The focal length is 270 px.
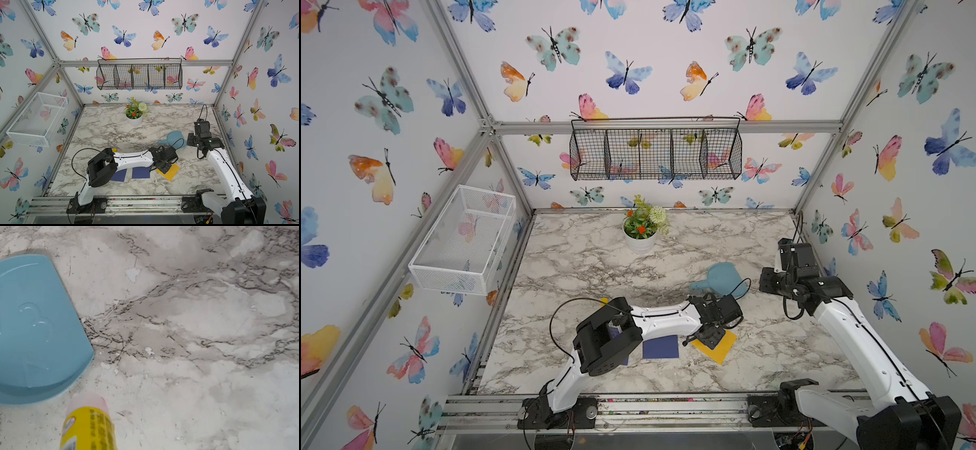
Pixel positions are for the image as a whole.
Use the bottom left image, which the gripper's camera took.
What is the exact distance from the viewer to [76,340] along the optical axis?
0.27m

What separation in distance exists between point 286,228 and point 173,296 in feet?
0.45

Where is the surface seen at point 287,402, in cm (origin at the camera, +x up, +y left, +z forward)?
(-5.5, -12.2, 29.4)

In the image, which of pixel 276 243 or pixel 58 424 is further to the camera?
pixel 276 243

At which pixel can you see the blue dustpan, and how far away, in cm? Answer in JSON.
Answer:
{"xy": [20, 337], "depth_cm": 25.9}

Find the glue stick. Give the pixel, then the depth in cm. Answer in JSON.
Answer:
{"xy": [90, 440], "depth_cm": 8.8}

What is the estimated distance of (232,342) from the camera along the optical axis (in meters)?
0.29

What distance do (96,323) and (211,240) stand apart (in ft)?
0.49

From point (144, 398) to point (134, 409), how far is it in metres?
0.01

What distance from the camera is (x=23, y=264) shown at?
0.868 feet

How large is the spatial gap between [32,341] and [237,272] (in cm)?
22.3

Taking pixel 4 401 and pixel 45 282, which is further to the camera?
pixel 45 282

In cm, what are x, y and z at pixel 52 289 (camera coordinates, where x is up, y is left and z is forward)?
(4.8, 10.5, 27.0)

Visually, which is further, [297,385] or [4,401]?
[297,385]

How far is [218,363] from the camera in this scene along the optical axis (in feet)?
0.95

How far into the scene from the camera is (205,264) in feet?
0.99

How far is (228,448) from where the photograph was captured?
278 mm

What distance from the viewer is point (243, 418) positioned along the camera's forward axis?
28.5cm

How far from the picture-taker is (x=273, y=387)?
29.4 cm
